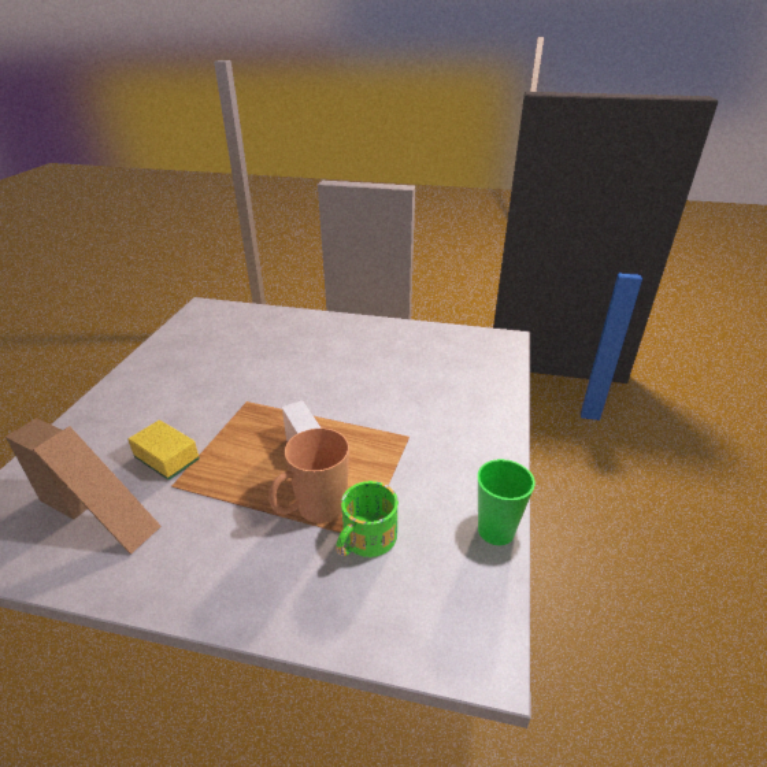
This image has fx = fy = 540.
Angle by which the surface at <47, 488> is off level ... 90°
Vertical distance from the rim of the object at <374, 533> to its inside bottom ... 6 cm
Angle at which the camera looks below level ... 36°
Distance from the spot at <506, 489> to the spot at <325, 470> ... 26 cm
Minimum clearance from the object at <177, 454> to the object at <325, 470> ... 19 cm
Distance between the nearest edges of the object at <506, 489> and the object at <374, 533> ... 11 cm
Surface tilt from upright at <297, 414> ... 89°
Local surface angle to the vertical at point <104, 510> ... 43°
